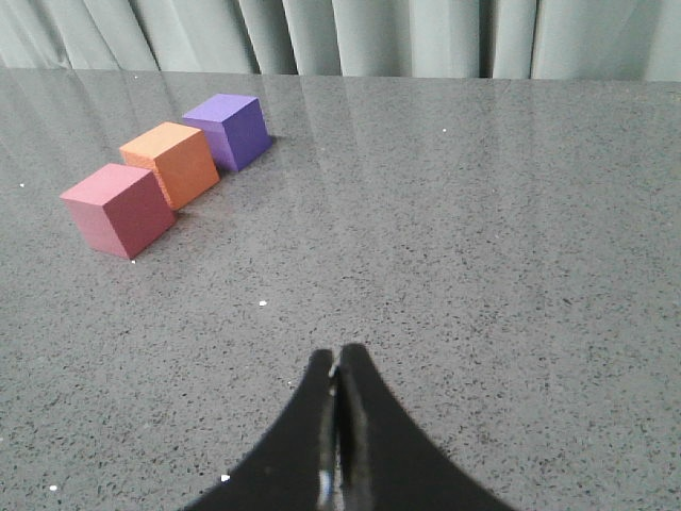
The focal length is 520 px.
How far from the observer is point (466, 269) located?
1.265ft

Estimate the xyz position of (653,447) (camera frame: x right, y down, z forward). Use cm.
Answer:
(15.7, 10.1, 26.2)

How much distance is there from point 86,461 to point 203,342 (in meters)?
0.100

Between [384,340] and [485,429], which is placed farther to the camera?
[384,340]

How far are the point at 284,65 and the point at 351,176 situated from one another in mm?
373

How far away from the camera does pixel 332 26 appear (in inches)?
29.50

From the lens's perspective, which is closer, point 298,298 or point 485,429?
point 485,429

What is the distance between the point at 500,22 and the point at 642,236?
337 mm

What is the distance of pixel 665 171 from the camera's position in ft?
1.431

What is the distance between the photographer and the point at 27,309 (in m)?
0.443

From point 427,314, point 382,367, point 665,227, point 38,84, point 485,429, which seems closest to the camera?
point 485,429

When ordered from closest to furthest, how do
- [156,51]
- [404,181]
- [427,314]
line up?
[427,314] → [404,181] → [156,51]

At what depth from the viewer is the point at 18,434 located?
33.9 cm

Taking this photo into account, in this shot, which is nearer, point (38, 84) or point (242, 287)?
point (242, 287)

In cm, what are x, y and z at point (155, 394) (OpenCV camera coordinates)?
(-11.9, 9.9, 34.5)

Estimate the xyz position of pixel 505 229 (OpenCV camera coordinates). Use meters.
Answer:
(0.133, -0.011, 0.414)

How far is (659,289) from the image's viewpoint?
339 millimetres

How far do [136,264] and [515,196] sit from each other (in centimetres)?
33.4

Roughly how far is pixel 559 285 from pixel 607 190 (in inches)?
4.89

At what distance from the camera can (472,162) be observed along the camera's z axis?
501 millimetres

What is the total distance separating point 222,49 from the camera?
82.1cm

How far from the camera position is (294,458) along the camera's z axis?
0.073m

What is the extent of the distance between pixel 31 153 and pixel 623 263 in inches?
28.17
